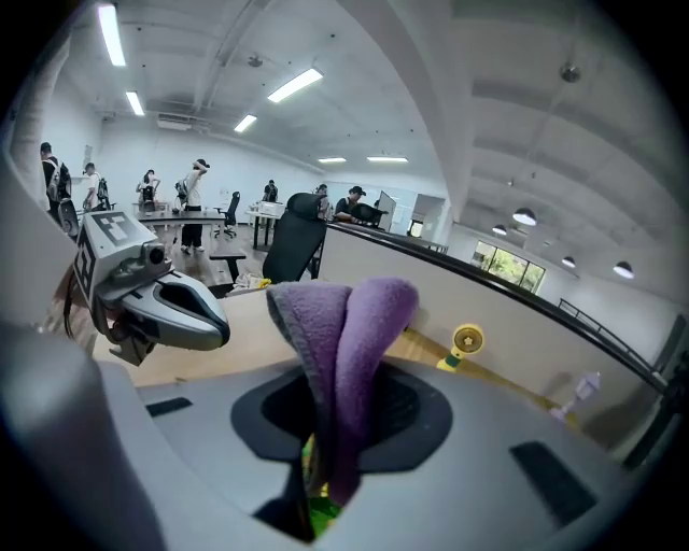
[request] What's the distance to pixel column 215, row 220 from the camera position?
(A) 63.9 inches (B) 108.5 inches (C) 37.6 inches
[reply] (A)
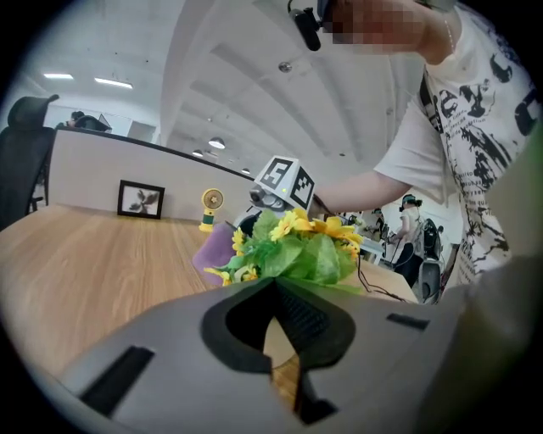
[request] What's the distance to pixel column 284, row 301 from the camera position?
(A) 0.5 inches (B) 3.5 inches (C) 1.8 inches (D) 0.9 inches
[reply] (B)
